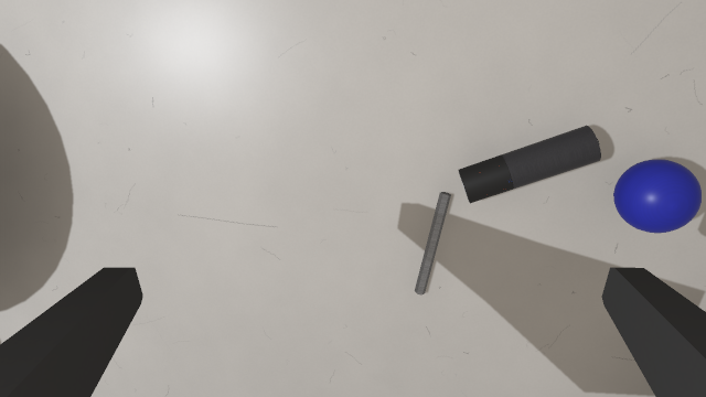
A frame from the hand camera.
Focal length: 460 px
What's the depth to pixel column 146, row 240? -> Around 22.1 centimeters
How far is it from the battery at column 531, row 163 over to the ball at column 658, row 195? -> Around 4.2 centimeters
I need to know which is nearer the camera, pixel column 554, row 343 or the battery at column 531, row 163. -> The battery at column 531, row 163
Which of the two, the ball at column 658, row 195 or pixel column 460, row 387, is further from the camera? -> Pixel column 460, row 387
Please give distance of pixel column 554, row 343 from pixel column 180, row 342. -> Around 17.9 centimeters
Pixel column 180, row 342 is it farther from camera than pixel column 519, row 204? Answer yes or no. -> Yes
